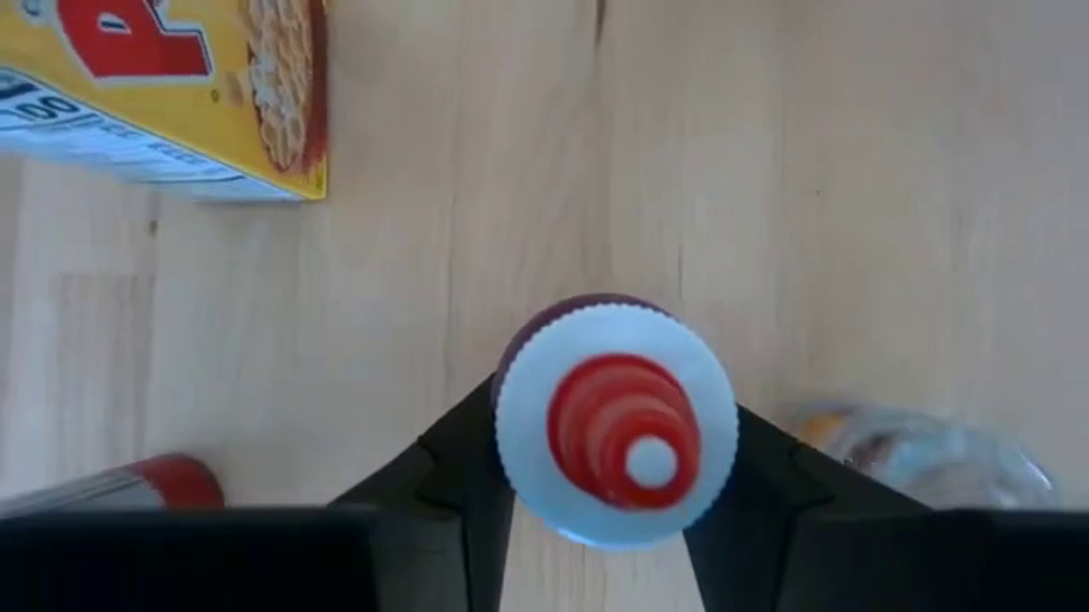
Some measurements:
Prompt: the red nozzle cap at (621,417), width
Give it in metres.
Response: 0.015 m

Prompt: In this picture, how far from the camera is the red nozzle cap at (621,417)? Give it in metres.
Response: 0.054 m

